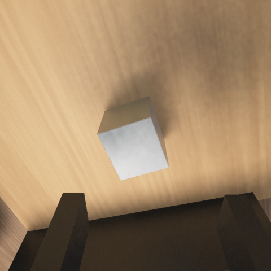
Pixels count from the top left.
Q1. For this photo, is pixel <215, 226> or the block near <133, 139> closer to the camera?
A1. The block near <133, 139>.

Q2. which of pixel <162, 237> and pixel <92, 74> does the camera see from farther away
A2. Pixel <162, 237>.

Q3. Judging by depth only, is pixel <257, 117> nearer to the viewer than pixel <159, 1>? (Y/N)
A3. N.

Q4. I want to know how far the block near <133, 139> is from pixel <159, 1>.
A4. 8.3 centimeters.

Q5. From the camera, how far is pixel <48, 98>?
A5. 16.7 centimeters.

